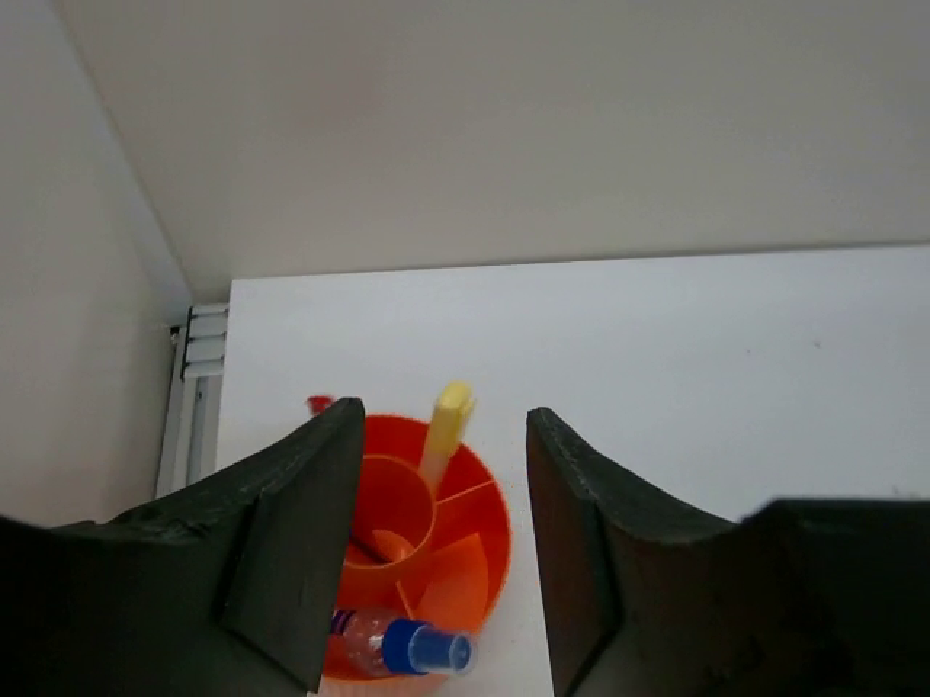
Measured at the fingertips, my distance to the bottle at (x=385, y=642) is 6.3 in.
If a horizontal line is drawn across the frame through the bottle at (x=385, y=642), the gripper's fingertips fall above it.
